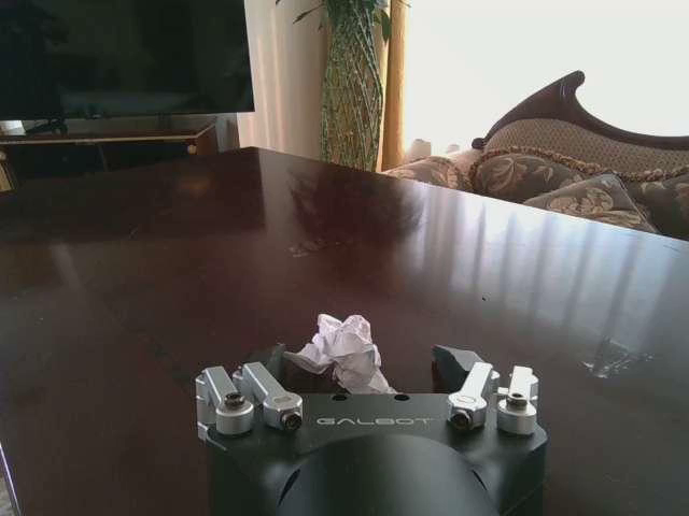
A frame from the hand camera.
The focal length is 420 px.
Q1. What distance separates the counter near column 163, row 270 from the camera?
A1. 332 mm

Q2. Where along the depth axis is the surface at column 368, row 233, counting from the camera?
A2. 393 mm

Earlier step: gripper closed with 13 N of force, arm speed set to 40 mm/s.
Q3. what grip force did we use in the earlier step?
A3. 13 N

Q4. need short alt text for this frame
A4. Gripper reaching toward crumpled paper on a dark table

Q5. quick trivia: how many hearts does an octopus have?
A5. Three

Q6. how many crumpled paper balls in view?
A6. Just one

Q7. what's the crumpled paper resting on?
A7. The crumpled paper is on the dark, glossy tabletop.

